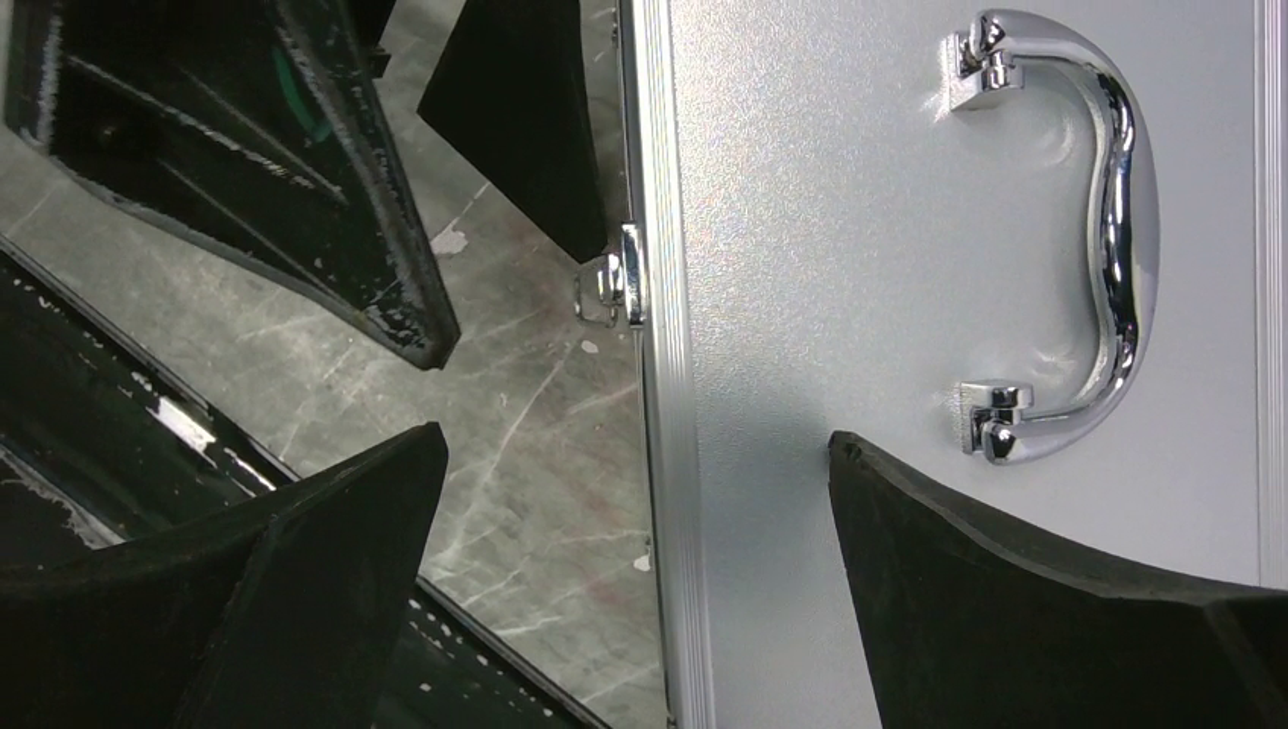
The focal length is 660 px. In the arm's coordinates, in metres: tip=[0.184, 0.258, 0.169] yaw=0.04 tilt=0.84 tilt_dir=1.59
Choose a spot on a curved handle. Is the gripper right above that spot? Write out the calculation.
Curved handle: pixel (1012, 38)
Going straight down, the gripper lands at: (637, 392)
Gap right in the image ≈ 0.091 m
Gap up in the image ≈ 0.095 m
Image right, in the arm's axes = (cos(yaw), sin(yaw)) = (cos(0.04), sin(0.04)) = (0.999, 0.040)
Image up, in the arm's axes = (-sin(yaw), cos(yaw)) = (-0.040, 0.999)
Move = gap right × image right + gap up × image up = 0.091 × (0.999, 0.040) + 0.095 × (-0.040, 0.999) = (0.087, 0.099) m
Goal = tip + move = (0.184, 0.258) + (0.087, 0.099) = (0.271, 0.357) m
Length of the move = √(0.087² + 0.099²) = 0.132 m
Lined up (within 0.02 m)? 0.132 ≥ 0.02, so no
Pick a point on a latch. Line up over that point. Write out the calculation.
Latch: pixel (623, 284)
Going straight down, the gripper lands at: (637, 392)
Gap right in the image ≈ -0.002 m
Gap up in the image ≈ 0.037 m
Image right, in the arm's axes = (cos(yaw), sin(yaw)) = (cos(0.04), sin(0.04)) = (0.999, 0.040)
Image up, in the arm's axes = (-sin(yaw), cos(yaw)) = (-0.040, 0.999)
Move = gap right × image right + gap up × image up = -0.002 × (0.999, 0.040) + 0.037 × (-0.040, 0.999) = (-0.003, 0.037) m
Goal = tip + move = (0.184, 0.258) + (-0.003, 0.037) = (0.181, 0.295) m
Length of the move = √((-0.003)² + 0.037²) = 0.037 m
Lined up before the move (within 0.02 m)? 0.037 ≥ 0.02, so no
